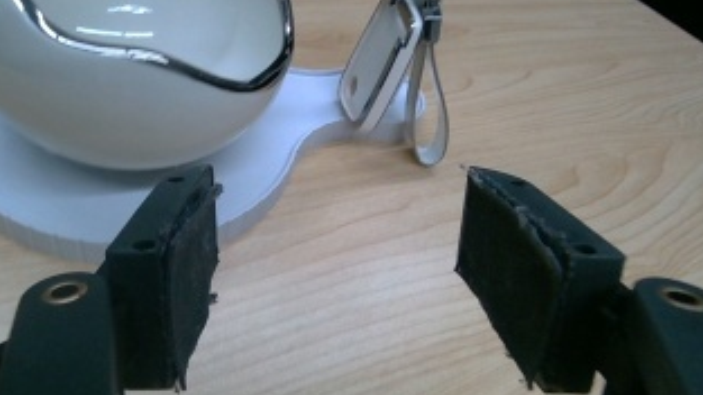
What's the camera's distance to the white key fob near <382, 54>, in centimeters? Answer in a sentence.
The white key fob near <382, 54> has a depth from the camera of 24.9 centimeters.
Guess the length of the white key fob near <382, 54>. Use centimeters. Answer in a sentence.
The longest side of the white key fob near <382, 54> is approximately 6.7 centimeters.
